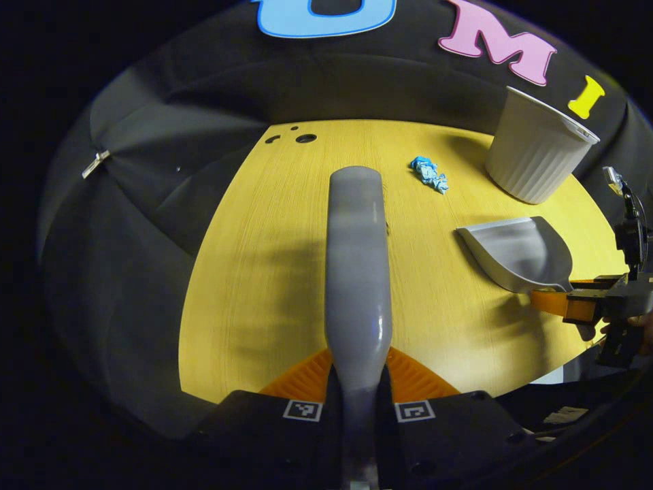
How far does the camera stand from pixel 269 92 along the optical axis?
0.412 meters

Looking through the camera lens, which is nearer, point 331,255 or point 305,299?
point 331,255

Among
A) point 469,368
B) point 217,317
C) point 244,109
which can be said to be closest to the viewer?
point 469,368

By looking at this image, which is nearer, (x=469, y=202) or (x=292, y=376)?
(x=292, y=376)

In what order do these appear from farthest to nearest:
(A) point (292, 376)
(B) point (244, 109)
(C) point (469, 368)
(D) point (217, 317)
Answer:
(B) point (244, 109), (D) point (217, 317), (C) point (469, 368), (A) point (292, 376)

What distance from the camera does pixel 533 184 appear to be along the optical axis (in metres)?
0.255

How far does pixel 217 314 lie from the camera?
261 millimetres

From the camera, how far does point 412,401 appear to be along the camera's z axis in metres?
0.065

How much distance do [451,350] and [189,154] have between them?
0.698 metres

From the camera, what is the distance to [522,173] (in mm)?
263

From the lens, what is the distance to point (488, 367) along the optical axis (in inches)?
6.66

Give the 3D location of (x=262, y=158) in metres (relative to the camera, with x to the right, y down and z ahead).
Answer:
(-0.160, -0.230, 0.468)

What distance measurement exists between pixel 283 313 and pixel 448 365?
8.37 inches

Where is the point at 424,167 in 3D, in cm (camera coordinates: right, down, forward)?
(18.1, -17.1, 35.8)

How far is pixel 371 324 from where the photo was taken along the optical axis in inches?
3.87

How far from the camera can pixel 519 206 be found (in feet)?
1.023

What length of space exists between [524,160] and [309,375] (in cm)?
46.5

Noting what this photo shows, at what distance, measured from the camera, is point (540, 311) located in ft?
0.613

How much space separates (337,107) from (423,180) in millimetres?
358

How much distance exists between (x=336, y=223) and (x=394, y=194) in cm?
26.9

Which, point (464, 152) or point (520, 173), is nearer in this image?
point (520, 173)

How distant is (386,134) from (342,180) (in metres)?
0.474

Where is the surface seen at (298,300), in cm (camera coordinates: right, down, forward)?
(-3.6, 7.8, 26.2)
